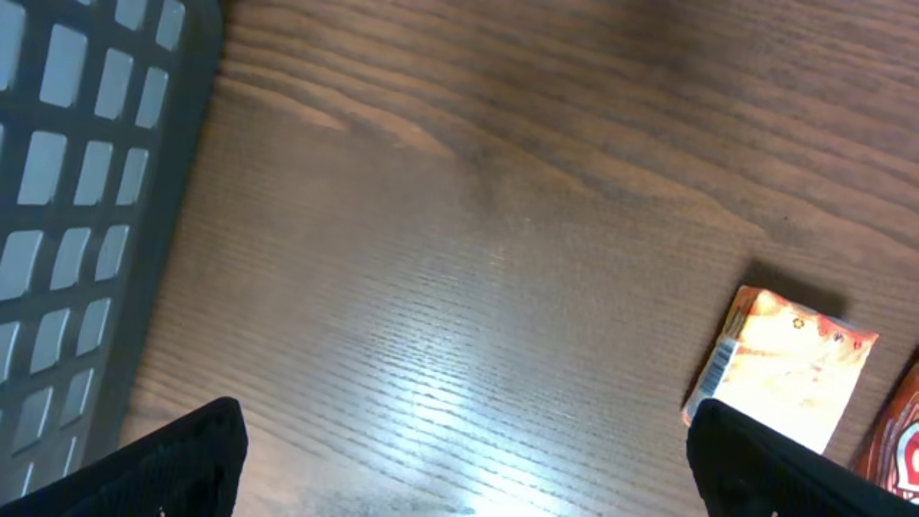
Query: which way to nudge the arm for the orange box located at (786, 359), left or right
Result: right
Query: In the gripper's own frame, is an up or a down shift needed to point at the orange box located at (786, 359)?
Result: down
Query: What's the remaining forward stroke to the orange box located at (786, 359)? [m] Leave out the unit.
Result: 0.092
